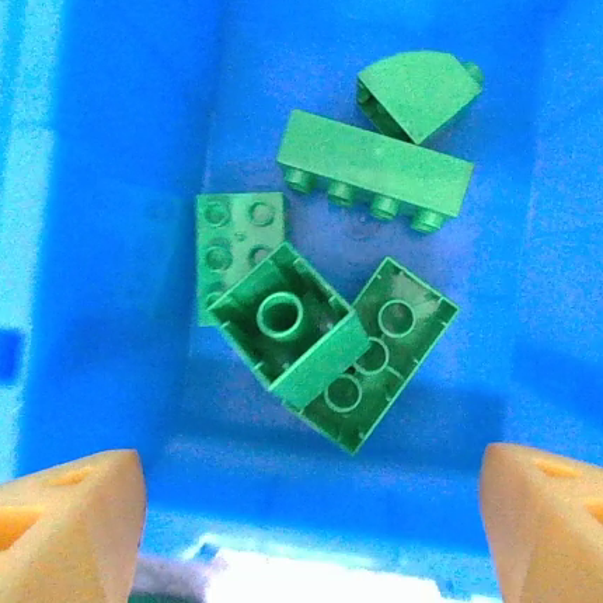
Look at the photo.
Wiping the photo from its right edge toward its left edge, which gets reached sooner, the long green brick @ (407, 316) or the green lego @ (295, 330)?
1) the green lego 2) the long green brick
2
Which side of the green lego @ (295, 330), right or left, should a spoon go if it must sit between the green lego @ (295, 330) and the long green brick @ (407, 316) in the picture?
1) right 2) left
1
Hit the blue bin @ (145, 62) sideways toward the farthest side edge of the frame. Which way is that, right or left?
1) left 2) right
2
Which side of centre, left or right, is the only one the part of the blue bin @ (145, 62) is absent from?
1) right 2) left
1
